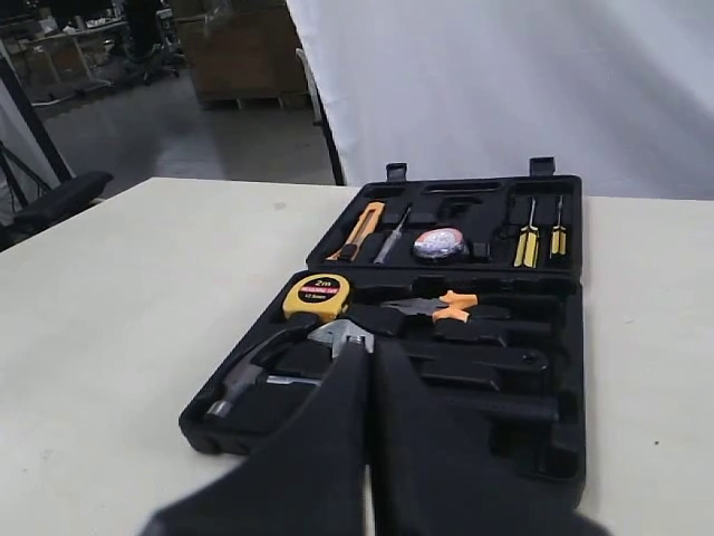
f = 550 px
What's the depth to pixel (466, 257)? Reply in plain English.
Approximately 21.5 inches.
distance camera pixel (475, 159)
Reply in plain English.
About 45.6 inches from the camera.
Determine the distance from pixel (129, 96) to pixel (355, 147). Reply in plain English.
Around 216.1 inches, point to point.
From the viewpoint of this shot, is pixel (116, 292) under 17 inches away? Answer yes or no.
no
